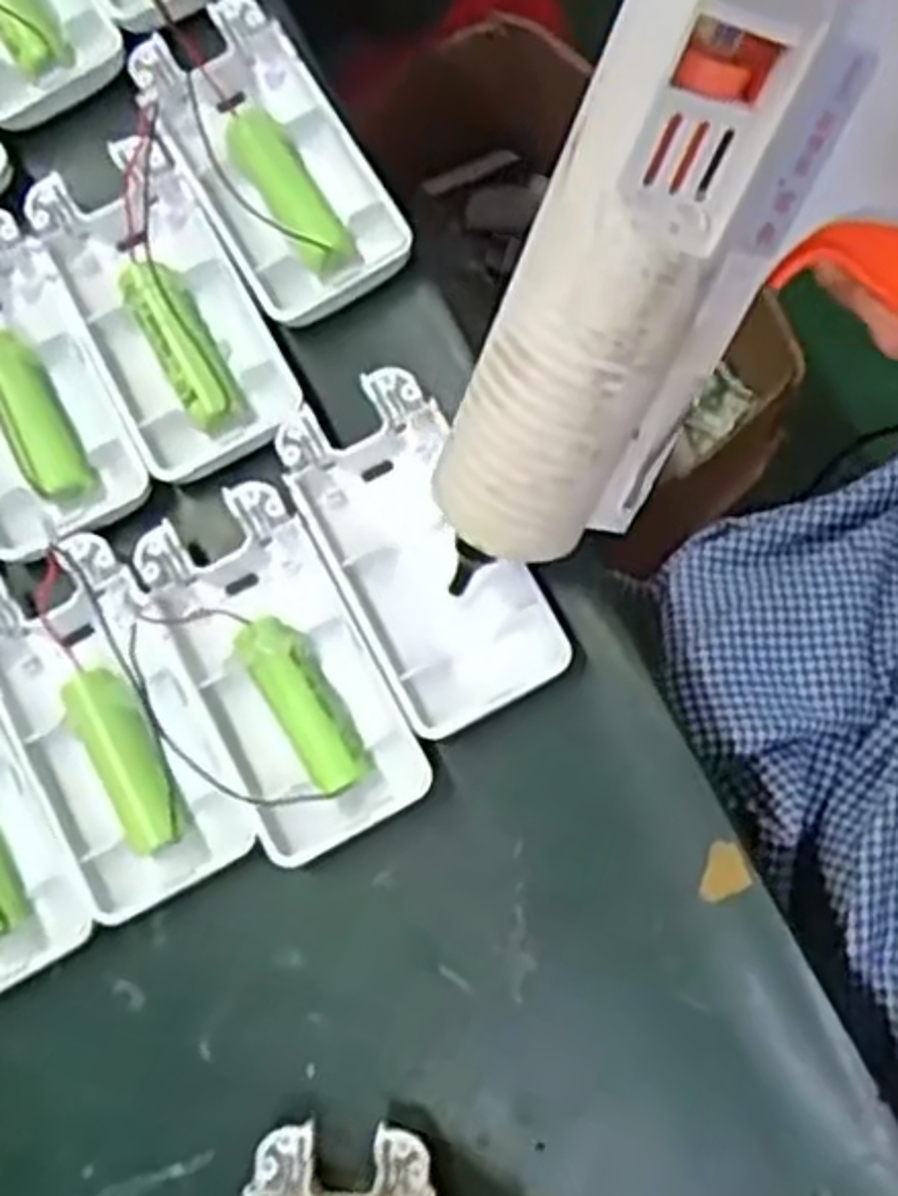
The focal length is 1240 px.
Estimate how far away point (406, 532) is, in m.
0.326
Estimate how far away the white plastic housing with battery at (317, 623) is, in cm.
32.6
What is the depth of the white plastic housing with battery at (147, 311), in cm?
34.5
